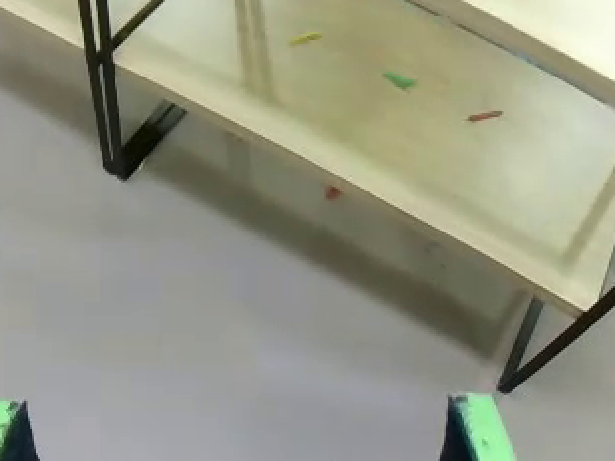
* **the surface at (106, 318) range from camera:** 59 cm
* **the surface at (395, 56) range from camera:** 56 cm
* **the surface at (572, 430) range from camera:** 59 cm
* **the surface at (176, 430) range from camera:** 55 cm
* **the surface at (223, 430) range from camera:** 56 cm
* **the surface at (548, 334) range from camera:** 64 cm
